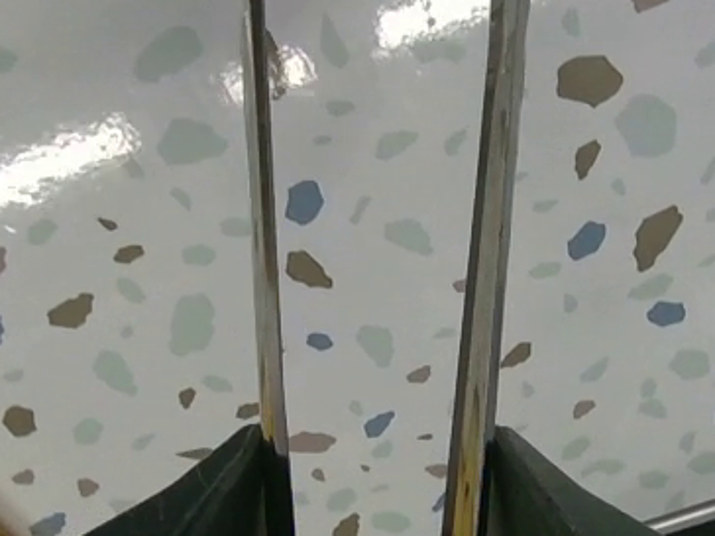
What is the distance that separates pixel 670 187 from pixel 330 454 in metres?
0.167

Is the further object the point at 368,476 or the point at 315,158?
the point at 368,476

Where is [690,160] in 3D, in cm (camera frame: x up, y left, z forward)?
(3.6, -11.2, 26.1)

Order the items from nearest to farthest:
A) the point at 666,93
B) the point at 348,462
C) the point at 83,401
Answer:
the point at 666,93 → the point at 83,401 → the point at 348,462

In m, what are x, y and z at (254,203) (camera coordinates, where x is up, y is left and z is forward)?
(0.020, 0.032, 0.250)

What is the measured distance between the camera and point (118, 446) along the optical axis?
30.4 centimetres

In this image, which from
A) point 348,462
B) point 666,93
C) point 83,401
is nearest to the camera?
point 666,93

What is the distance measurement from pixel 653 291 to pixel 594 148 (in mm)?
68

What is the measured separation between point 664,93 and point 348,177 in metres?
0.104

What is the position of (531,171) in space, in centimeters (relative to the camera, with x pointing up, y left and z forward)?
(3.1, -5.7, 25.7)

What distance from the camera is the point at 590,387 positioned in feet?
1.022

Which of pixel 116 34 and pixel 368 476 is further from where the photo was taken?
pixel 368 476

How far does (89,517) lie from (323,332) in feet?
0.450

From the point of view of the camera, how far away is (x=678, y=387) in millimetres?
316

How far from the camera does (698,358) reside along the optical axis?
0.309 metres

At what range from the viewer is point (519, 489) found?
11.0 centimetres

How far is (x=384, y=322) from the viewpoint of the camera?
284 mm

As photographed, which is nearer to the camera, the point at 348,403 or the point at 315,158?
the point at 315,158

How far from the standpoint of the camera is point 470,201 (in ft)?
0.857

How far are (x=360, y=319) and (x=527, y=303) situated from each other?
0.062 meters

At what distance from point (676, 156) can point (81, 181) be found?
0.193 metres

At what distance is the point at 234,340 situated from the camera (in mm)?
282

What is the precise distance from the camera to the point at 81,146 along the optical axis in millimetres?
239
